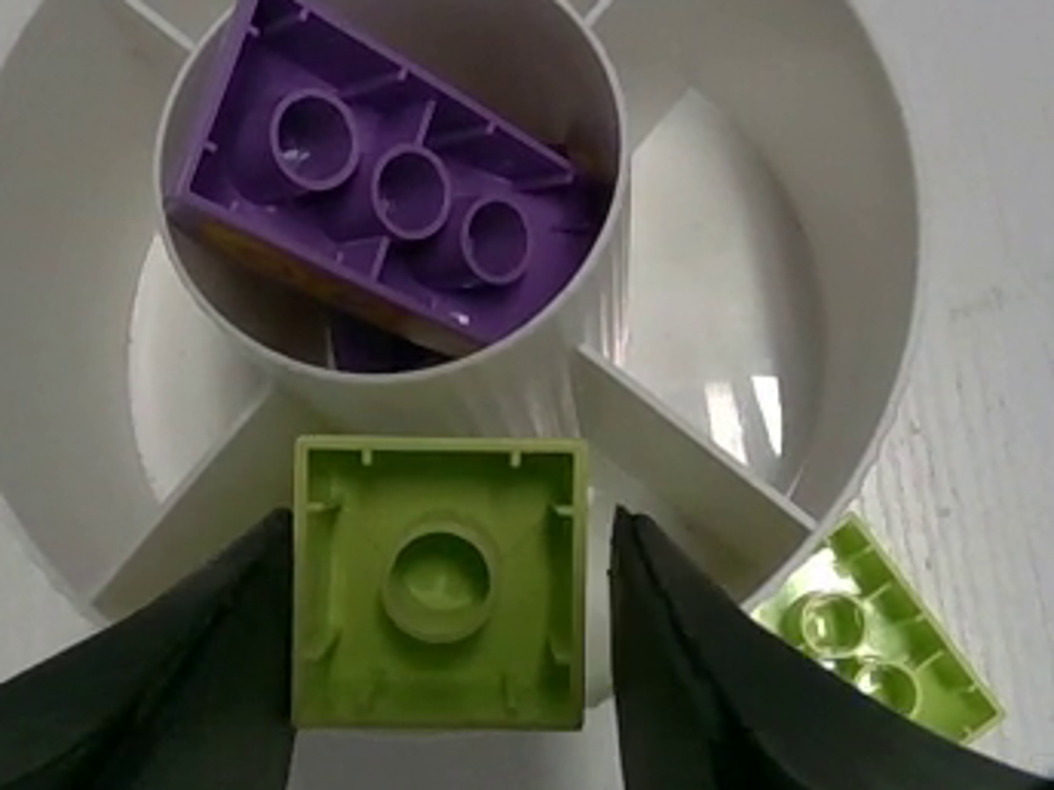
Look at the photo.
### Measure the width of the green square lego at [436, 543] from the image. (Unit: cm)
3.3 centimeters.

